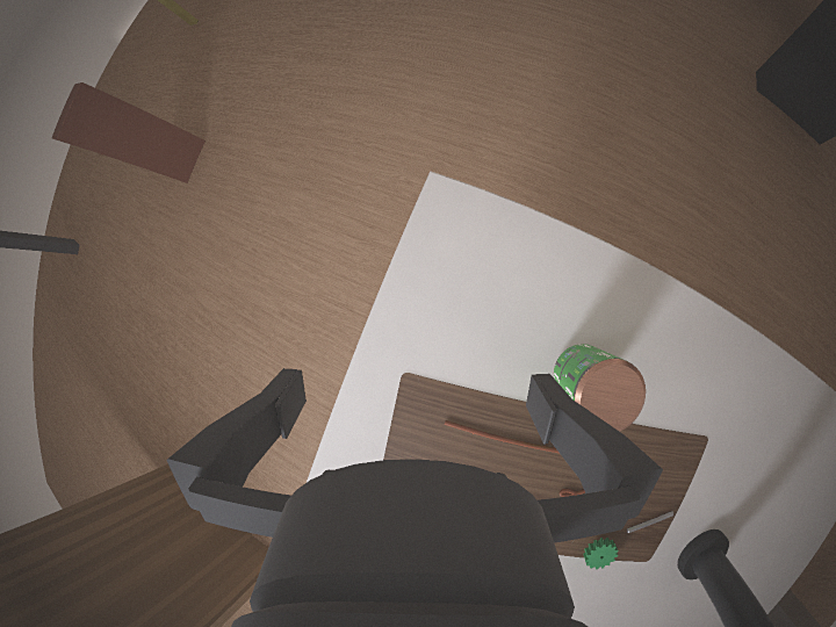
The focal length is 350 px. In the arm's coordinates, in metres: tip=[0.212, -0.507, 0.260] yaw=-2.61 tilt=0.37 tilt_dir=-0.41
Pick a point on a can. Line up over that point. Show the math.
Can: pixel (602, 383)
Spot straight below the gripper: (468, 335)
Offset right in the image ≈ 0.122 m
Offset up in the image ≈ -0.025 m
Image right, in the arm's axes = (cos(yaw), sin(yaw)) = (cos(-2.61), sin(-2.61)) = (-0.862, -0.507)
Image up, in the arm's axes = (-sin(yaw), cos(yaw)) = (0.507, -0.862)
Move = offset right × image right + offset up × image up = 0.122 × (-0.862, -0.507) + (-0.025) × (0.507, -0.862) = (-0.118, -0.040) m
New position = tip + move = (0.212, -0.507) + (-0.118, -0.040) = (0.094, -0.547) m
Distance to move = √((-0.118)² + (-0.040)²) = 0.125 m
Lined up before moving (within 0.02 m)? 0.125 ≥ 0.02, so no
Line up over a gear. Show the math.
Gear: pixel (600, 553)
Spot straight below the gripper: (468, 335)
Offset right in the image ≈ 0.204 m
Offset up in the image ≈ -0.289 m
Image right, in the arm's axes = (cos(yaw), sin(yaw)) = (cos(-2.61), sin(-2.61)) = (-0.862, -0.507)
Image up, in the arm's axes = (-sin(yaw), cos(yaw)) = (0.507, -0.862)
Move = offset right × image right + offset up × image up = 0.204 × (-0.862, -0.507) + (-0.289) × (0.507, -0.862) = (-0.322, 0.146) m
New position = tip + move = (0.212, -0.507) + (-0.322, 0.146) = (-0.110, -0.361) m
Distance to move = √((-0.322)² + 0.146²) = 0.354 m
Lined up before moving (within 0.02 m)? 0.354 ≥ 0.02, so no
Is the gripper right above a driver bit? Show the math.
Driver bit: pixel (650, 521)
Spot straight below the gripper: (468, 335)
Offset right in the image ≈ 0.272 m
Offset up in the image ≈ -0.249 m
Image right, in the arm's axes = (cos(yaw), sin(yaw)) = (cos(-2.61), sin(-2.61)) = (-0.862, -0.507)
Image up, in the arm's axes = (-sin(yaw), cos(yaw)) = (0.507, -0.862)
Move = offset right × image right + offset up × image up = 0.272 × (-0.862, -0.507) + (-0.249) × (0.507, -0.862) = (-0.361, 0.077) m
New position = tip + move = (0.212, -0.507) + (-0.361, 0.077) = (-0.149, -0.430) m
Distance to move = √((-0.361)² + 0.077²) = 0.369 m
Lined up (within 0.02 m)? 0.369 ≥ 0.02, so no
